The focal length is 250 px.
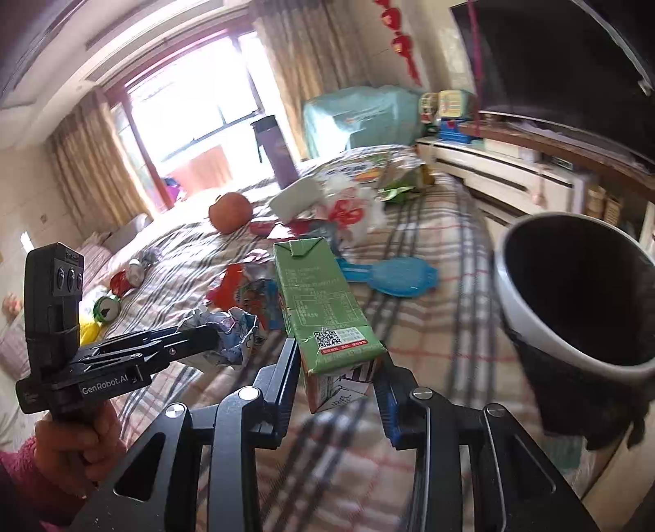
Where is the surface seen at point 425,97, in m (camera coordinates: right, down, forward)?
(0.633, -1.257, 1.297)

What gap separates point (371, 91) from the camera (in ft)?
5.515

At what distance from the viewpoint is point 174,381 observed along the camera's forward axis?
20.2cm

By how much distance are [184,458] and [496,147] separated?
1425 millimetres

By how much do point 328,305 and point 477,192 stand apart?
57.53 inches

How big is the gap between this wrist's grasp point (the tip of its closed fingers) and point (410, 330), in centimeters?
7.4

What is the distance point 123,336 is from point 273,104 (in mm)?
2625

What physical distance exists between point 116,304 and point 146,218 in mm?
2303

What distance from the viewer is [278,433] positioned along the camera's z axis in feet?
0.220

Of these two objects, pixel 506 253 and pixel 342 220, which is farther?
pixel 342 220

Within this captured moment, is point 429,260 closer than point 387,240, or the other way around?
point 429,260

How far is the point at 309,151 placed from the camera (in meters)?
2.204

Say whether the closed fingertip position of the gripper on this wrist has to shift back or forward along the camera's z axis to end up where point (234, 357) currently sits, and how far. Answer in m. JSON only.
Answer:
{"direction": "forward", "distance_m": 0.028}

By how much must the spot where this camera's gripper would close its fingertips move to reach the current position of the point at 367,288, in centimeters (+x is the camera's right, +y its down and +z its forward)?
(3.0, -3.0, 9.9)

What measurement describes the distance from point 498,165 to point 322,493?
53.41 inches

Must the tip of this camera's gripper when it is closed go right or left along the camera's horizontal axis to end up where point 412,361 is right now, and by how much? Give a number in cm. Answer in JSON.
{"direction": "right", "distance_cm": 5.2}

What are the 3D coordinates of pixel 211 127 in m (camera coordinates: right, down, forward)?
(-1.837, -2.347, 2.988)

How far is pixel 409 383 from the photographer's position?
0.084 m

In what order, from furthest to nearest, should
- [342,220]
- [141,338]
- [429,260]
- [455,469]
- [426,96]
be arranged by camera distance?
[426,96]
[342,220]
[429,260]
[141,338]
[455,469]

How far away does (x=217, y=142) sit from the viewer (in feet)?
10.301

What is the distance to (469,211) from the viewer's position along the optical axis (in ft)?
0.939

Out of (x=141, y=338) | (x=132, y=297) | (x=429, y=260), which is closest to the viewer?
(x=141, y=338)

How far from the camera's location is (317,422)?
0.144m

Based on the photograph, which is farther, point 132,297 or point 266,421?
point 132,297

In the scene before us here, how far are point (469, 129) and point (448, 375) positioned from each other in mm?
1400

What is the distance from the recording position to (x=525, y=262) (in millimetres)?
208

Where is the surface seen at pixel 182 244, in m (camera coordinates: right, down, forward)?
(-0.359, -0.089, 0.522)
